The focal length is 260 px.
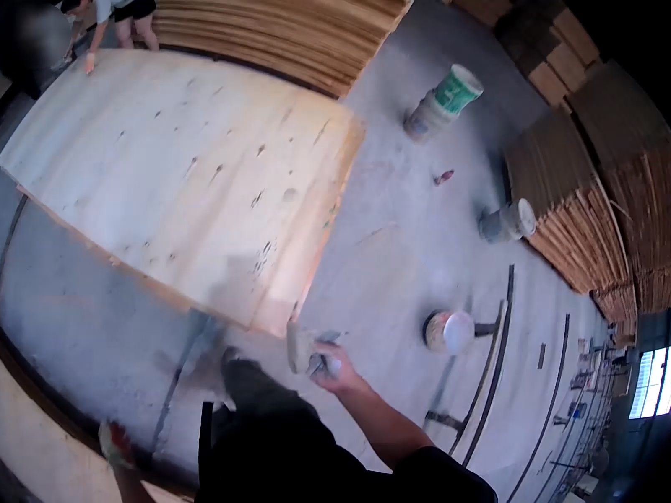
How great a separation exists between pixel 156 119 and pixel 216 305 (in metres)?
0.98

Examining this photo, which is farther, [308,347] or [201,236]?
[201,236]

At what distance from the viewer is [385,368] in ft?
4.83

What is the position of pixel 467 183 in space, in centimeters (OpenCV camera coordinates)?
(123.2, -62.3, 210.2)

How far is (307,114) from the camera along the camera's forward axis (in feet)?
3.77

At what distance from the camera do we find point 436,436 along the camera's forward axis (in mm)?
1306

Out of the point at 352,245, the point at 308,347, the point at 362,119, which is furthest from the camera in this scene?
the point at 352,245

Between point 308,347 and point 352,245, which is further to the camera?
point 352,245

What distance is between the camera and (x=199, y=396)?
1063 millimetres

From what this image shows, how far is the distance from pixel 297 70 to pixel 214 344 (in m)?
1.92

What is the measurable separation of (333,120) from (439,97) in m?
0.92

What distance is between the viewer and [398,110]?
79.06 inches

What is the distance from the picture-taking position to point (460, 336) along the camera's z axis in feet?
5.27

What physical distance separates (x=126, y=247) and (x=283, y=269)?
0.65 m

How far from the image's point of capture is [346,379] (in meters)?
0.45

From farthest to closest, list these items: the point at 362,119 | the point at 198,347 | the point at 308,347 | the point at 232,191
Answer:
the point at 362,119 → the point at 198,347 → the point at 232,191 → the point at 308,347

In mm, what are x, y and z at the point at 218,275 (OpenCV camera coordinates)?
(-435, 91, 884)

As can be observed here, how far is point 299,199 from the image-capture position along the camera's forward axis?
41.25 inches

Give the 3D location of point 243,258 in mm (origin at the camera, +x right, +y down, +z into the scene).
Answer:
(-344, 25, 924)

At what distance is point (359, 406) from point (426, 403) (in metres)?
1.44

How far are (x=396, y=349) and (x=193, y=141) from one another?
5.361ft

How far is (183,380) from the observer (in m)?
1.04
